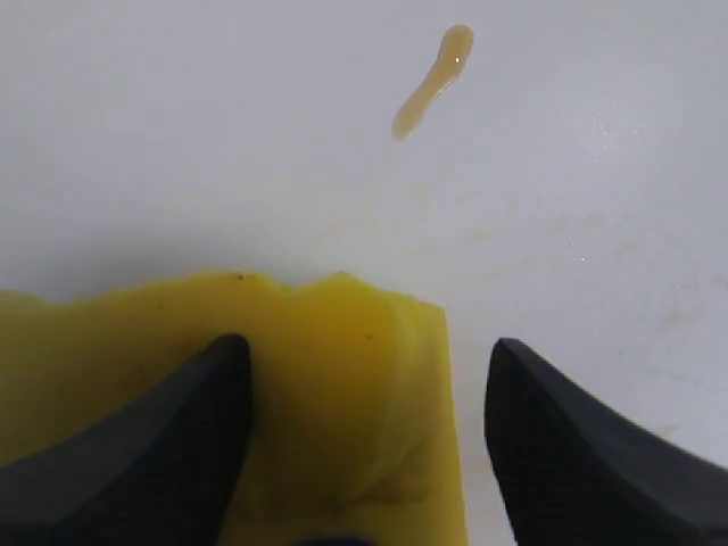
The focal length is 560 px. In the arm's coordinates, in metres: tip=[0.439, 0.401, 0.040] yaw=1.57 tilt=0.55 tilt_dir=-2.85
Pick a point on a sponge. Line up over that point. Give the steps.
Sponge: at (330, 330)
Where the gripper would land: (369, 408)
Gap right in the picture ≈ -0.008 m
Gap up in the picture ≈ 0.016 m
Picture right, in the arm's axes = (cos(yaw), sin(yaw)) = (cos(1.57), sin(1.57)) = (0.001, 1.000)
Picture up, in the arm's axes = (-sin(yaw), cos(yaw)) = (-1.000, 0.001)
Move = gap right × picture right + gap up × picture up = -0.008 × (0.001, 1.000) + 0.016 × (-1.000, 0.001) = (-0.016, -0.008) m
Target = tip + move = (0.439, 0.401) + (-0.016, -0.008) = (0.423, 0.393) m
Length of the move = √((-0.016)² + (-0.008)²) = 0.018 m
Already lined up (within 0.02 m)? 0.018 < 0.02, so yes
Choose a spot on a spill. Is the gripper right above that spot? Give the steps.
Spill: at (432, 83)
Where the gripper would land: (369, 408)
Gap right in the picture ≈ 0.013 m
Gap up in the picture ≈ 0.100 m
Picture right, in the arm's axes = (cos(yaw), sin(yaw)) = (cos(1.57), sin(1.57)) = (0.001, 1.000)
Picture up, in the arm's axes = (-sin(yaw), cos(yaw)) = (-1.000, 0.001)
Move = gap right × picture right + gap up × picture up = 0.013 × (0.001, 1.000) + 0.100 × (-1.000, 0.001) = (-0.100, 0.013) m
Target = tip + move = (0.439, 0.401) + (-0.100, 0.013) = (0.339, 0.414) m
Length of the move = √((-0.100)² + 0.013²) = 0.101 m
Lined up (within 0.02 m)? 0.101 ≥ 0.02, so no
